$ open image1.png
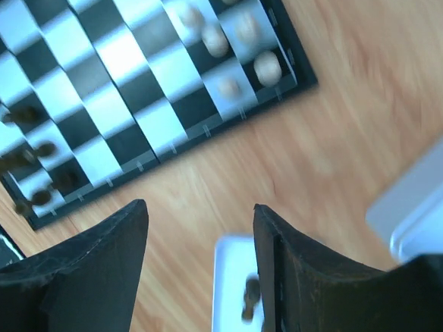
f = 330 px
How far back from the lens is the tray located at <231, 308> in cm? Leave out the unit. 31.7
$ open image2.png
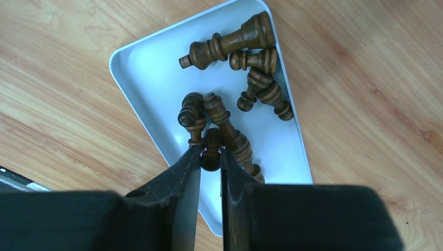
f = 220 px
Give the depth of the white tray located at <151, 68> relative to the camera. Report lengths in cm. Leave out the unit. 14.6
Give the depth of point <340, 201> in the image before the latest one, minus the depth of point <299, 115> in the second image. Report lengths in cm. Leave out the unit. 13.1
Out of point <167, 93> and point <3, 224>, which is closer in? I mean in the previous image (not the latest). point <167, 93>
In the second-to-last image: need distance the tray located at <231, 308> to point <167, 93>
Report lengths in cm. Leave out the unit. 21.3
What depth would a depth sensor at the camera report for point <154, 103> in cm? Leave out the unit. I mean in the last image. 16.0
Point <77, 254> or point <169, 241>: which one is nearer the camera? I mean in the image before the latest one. point <77, 254>
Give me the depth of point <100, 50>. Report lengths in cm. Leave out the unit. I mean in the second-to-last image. 25.4
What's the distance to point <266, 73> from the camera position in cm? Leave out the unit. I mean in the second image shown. 13.5
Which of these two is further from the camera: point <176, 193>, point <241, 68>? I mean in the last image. point <241, 68>
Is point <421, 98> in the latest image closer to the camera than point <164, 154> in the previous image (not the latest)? Yes.
